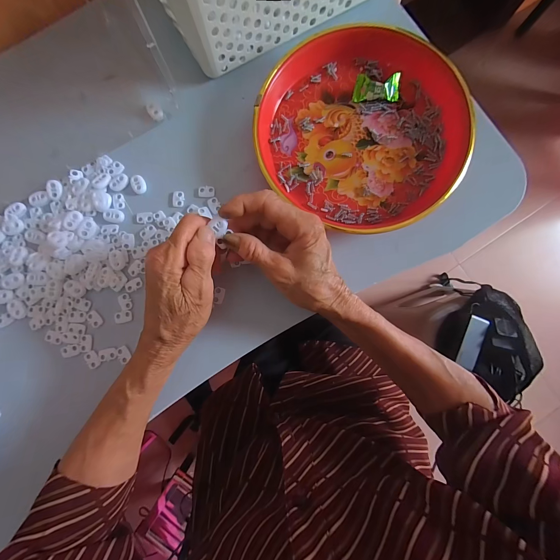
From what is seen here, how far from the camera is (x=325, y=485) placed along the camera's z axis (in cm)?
25.8

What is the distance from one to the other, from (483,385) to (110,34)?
1.823 feet

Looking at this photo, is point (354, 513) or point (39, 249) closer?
point (354, 513)

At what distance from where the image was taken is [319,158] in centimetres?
29.7

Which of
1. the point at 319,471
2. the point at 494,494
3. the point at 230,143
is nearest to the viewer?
the point at 494,494

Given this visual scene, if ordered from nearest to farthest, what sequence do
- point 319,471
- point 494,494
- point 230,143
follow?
point 494,494
point 319,471
point 230,143

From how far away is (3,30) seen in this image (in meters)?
0.315

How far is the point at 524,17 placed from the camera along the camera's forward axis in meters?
1.151

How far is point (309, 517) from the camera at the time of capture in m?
0.223

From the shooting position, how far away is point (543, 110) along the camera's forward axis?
1.093 m

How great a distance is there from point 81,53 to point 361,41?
32.4cm

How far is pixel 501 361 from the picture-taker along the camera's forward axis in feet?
1.969

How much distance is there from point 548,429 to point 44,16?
1.710 m

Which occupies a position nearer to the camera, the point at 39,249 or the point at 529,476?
the point at 529,476

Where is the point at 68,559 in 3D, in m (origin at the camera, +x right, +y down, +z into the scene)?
(-0.166, 0.218, 0.207)

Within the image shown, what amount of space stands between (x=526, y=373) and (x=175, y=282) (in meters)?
0.743

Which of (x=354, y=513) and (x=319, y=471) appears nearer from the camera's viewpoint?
(x=354, y=513)

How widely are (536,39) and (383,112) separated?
159.3cm

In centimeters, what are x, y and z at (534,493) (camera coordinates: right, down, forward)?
(19.2, 16.0, 20.0)

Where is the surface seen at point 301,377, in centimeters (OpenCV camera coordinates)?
(3.1, 14.2, 38.9)

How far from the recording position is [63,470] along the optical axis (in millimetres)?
221

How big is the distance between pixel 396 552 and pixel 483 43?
197.6 cm

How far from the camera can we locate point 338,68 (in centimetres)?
30.4
